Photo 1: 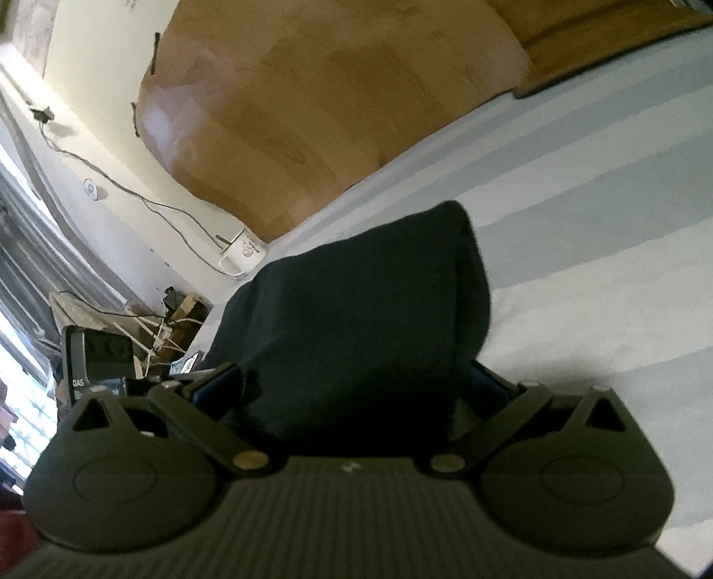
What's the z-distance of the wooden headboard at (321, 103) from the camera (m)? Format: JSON {"answer_m": 0.521}
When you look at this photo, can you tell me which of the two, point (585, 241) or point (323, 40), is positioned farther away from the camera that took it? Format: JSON {"answer": "point (323, 40)"}
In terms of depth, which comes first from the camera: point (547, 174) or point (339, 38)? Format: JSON {"answer": "point (547, 174)"}
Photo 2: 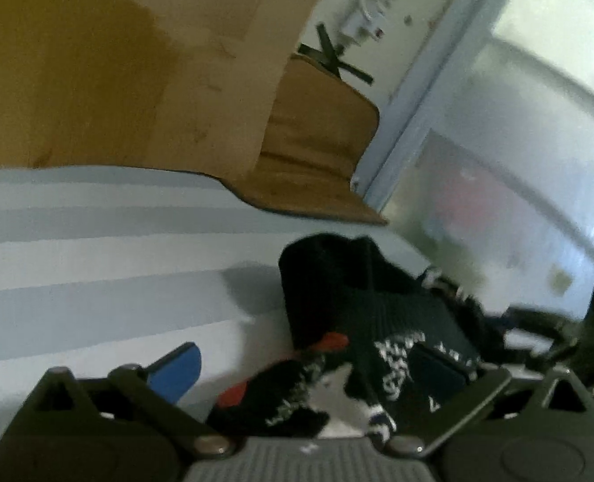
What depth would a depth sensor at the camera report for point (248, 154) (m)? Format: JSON {"answer_m": 0.558}
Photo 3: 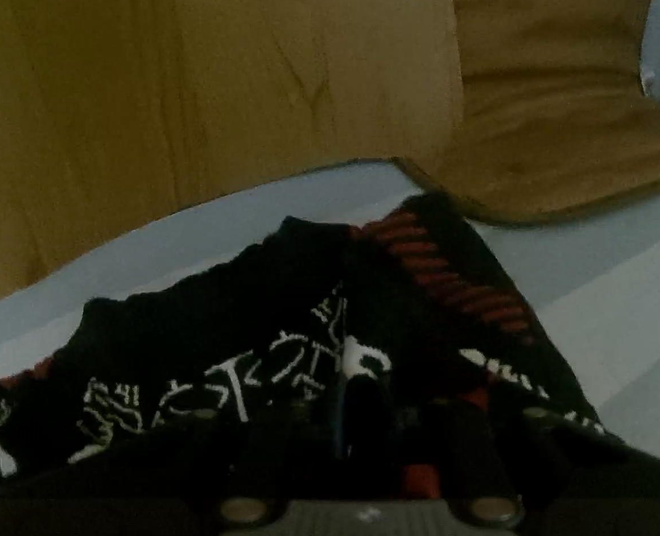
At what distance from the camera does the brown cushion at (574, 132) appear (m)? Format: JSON {"answer_m": 0.311}
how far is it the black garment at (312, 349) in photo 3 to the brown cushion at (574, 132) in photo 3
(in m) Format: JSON {"answer_m": 0.290}
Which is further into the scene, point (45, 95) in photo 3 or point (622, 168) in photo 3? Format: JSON {"answer": "point (622, 168) in photo 3"}
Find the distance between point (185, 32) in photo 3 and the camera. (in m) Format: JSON {"answer_m": 0.220}
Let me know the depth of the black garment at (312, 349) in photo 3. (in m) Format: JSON {"answer_m": 0.186}
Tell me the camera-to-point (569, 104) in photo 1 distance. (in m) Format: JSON {"answer_m": 0.227}
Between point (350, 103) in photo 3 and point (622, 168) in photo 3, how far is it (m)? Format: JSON {"answer_m": 0.216}
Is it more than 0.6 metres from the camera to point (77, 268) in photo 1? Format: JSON {"answer": true}
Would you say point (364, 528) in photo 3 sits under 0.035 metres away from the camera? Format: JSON {"answer": false}
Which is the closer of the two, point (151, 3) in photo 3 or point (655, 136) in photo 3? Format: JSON {"answer": "point (151, 3) in photo 3"}
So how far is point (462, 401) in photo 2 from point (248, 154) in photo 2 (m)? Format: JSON {"answer_m": 0.538}
